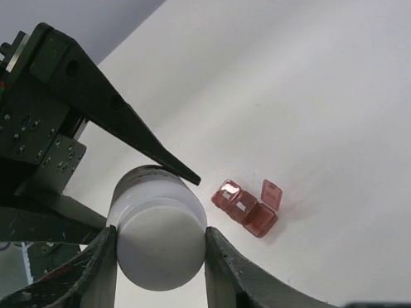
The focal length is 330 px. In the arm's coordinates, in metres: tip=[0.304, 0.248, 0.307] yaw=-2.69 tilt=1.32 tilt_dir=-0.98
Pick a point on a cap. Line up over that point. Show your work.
Cap: pixel (160, 247)
Going straight down, the gripper lands at: (164, 234)
Error right in the image ≈ 0.005 m
Error up in the image ≈ -0.009 m
Image right, in the arm's axes = (cos(yaw), sin(yaw)) = (cos(-2.69), sin(-2.69)) = (-0.900, -0.436)
Image up, in the arm's axes = (-sin(yaw), cos(yaw)) = (0.436, -0.900)
Move = error right × image right + error up × image up = 0.005 × (-0.900, -0.436) + (-0.009) × (0.436, -0.900) = (-0.008, 0.006) m
Goal = tip + move = (0.304, 0.248) + (-0.008, 0.006) = (0.296, 0.254) m
Distance to move = √((-0.008)² + 0.006²) = 0.010 m
Lined up before moving (within 0.02 m)? 0.010 < 0.02, so yes
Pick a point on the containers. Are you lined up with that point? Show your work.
Containers: pixel (247, 206)
Going straight down, the gripper lands at: (164, 234)
Error right in the image ≈ -0.025 m (as if seen from straight overhead; perspective puts the point's pixel right of the landing spot)
Error up in the image ≈ 0.110 m
Image right, in the arm's axes = (cos(yaw), sin(yaw)) = (cos(-2.69), sin(-2.69)) = (-0.900, -0.436)
Image up, in the arm's axes = (-sin(yaw), cos(yaw)) = (0.436, -0.900)
Move = error right × image right + error up × image up = -0.025 × (-0.900, -0.436) + 0.110 × (0.436, -0.900) = (0.070, -0.088) m
Goal = tip + move = (0.304, 0.248) + (0.070, -0.088) = (0.374, 0.160) m
Distance to move = √(0.070² + (-0.088)²) = 0.112 m
Lined up (within 0.02 m)? 0.112 ≥ 0.02, so no
